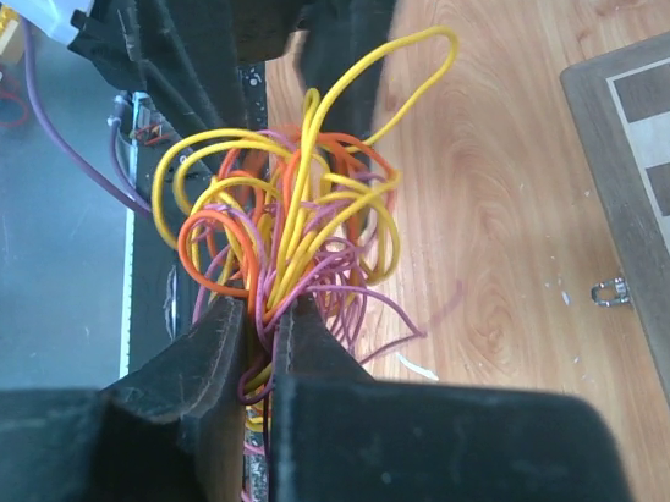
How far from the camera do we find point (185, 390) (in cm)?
7.5

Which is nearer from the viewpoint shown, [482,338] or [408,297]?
[482,338]

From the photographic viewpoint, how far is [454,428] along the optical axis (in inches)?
1.30

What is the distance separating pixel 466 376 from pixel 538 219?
11.6 cm

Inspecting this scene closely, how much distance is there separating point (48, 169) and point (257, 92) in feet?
0.953

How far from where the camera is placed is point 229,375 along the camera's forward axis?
0.273ft

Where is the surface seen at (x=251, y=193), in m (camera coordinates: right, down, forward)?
(-0.024, -0.016, 0.147)

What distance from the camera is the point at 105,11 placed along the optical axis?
0.382 m

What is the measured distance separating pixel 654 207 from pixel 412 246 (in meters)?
0.150

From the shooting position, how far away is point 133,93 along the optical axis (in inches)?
21.98

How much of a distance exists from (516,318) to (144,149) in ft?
1.282

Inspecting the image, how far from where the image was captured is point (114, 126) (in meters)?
0.554

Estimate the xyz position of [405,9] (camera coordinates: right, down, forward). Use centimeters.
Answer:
(5.9, -20.5, 44.5)

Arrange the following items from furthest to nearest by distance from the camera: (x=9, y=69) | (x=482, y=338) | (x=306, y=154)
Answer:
(x=9, y=69)
(x=482, y=338)
(x=306, y=154)

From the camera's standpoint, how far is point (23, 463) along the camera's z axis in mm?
29

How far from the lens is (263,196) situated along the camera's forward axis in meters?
0.142

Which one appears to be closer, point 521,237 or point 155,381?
point 155,381
